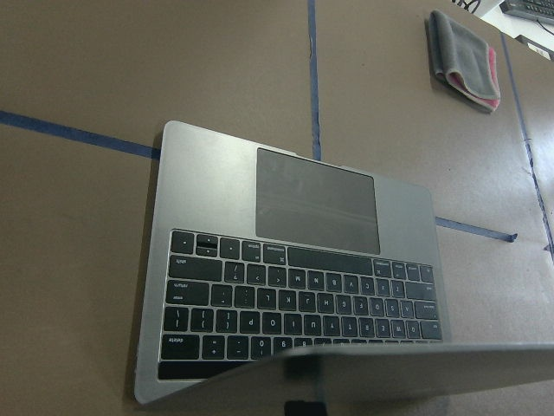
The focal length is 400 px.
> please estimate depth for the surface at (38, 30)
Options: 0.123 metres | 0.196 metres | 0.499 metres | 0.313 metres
0.313 metres
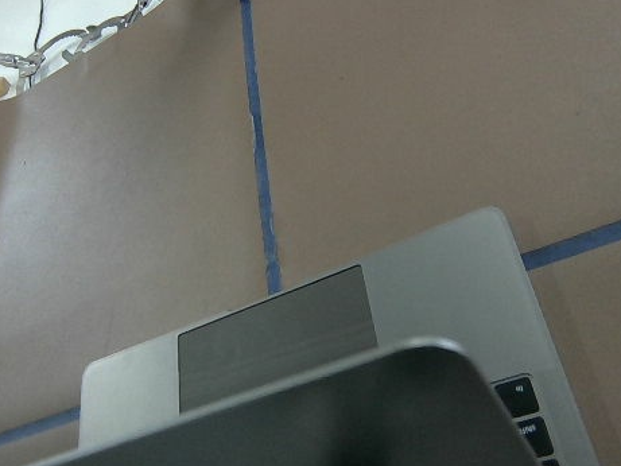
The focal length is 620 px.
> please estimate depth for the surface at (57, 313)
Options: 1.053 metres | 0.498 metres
0.498 metres
